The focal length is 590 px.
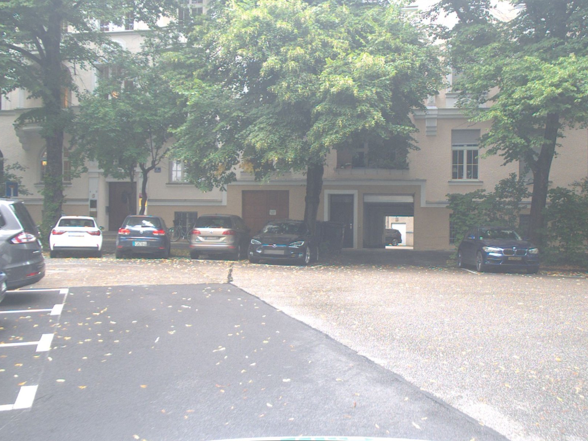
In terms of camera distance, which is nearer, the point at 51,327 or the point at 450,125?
the point at 51,327

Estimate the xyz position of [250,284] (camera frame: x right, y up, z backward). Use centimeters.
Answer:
(-95, -132, -1292)

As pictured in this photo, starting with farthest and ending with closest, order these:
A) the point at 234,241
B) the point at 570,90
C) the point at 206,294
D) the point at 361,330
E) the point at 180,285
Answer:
the point at 234,241
the point at 570,90
the point at 180,285
the point at 206,294
the point at 361,330

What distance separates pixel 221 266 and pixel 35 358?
425 inches

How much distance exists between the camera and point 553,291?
12250mm

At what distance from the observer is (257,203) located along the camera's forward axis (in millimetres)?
30293

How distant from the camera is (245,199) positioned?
30417 mm

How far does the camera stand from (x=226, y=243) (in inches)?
798

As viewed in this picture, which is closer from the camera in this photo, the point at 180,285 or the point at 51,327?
the point at 51,327

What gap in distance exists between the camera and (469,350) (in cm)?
671

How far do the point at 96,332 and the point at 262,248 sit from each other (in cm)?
1146

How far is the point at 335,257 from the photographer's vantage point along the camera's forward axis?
23802mm

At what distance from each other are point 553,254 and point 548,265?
51cm

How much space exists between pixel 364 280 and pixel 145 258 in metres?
9.70

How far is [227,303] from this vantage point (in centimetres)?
1019

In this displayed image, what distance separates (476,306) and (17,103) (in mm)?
29887

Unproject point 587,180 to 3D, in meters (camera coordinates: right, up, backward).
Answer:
(13.58, 1.75, -27.44)

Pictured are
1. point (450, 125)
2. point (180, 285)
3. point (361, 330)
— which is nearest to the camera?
point (361, 330)

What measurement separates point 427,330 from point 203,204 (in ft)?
77.4

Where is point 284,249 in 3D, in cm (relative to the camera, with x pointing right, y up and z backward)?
(-29, -86, -1856)

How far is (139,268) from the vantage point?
652 inches

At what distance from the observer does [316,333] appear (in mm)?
7620

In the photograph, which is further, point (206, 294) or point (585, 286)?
point (585, 286)
